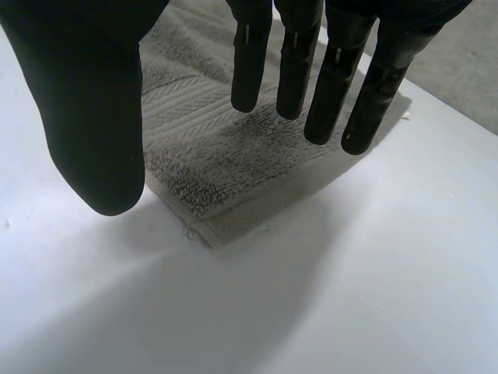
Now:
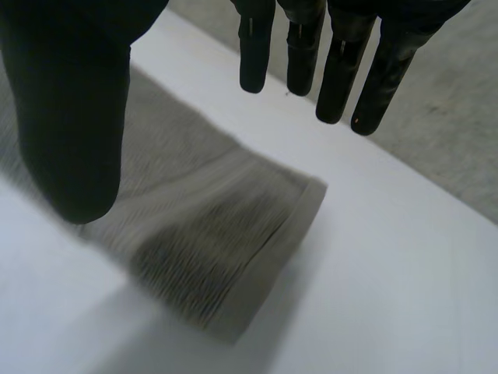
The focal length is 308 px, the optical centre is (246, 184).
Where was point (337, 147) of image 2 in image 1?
[431, 123]
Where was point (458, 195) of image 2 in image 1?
out of view
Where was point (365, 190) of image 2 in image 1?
[467, 171]
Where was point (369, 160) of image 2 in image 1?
[470, 139]
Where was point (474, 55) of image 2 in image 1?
out of view
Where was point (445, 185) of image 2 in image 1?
out of view
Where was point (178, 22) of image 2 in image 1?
out of view
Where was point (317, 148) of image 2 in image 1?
[409, 123]
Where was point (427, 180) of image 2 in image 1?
out of view
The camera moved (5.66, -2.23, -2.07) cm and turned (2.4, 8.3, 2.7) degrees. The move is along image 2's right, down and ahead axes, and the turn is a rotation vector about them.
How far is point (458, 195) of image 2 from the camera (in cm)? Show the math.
Match in image 1: out of view, so can't triangulate
Estimated depth: about 57.0 cm
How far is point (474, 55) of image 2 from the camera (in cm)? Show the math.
Match in image 1: out of view, so can't triangulate
Estimated depth: about 49.2 cm
